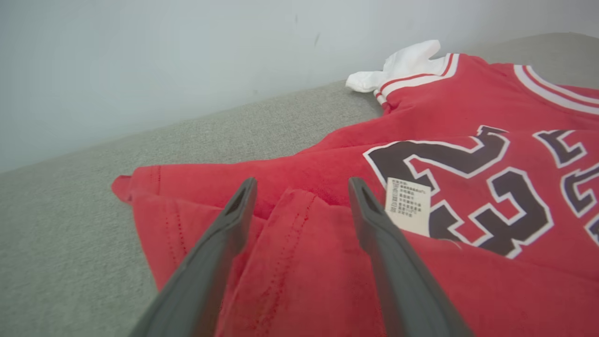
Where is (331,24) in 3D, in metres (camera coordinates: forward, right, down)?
(0.373, 0.053, -0.257)

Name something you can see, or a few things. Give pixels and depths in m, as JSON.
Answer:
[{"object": "garment", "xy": [468, 102], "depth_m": 0.197}]

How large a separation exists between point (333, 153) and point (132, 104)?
0.38 m

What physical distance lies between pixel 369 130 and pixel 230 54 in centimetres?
29.9

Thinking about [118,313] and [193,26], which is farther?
[193,26]

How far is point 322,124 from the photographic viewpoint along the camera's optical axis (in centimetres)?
19.9

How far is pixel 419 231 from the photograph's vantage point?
12.2cm

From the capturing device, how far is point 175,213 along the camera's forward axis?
12.6 centimetres

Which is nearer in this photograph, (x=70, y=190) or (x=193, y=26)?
(x=70, y=190)

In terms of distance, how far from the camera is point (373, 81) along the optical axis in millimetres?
224

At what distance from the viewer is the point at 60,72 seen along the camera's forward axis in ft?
0.99

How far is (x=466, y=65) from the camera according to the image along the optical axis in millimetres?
247

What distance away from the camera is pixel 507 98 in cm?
20.4

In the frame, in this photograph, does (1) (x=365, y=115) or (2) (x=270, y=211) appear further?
(1) (x=365, y=115)

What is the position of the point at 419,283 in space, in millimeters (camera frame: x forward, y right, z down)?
(62, 34, 29)

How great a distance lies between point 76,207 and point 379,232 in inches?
7.78

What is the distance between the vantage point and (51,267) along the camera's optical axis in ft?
0.40

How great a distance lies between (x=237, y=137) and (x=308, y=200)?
0.10m
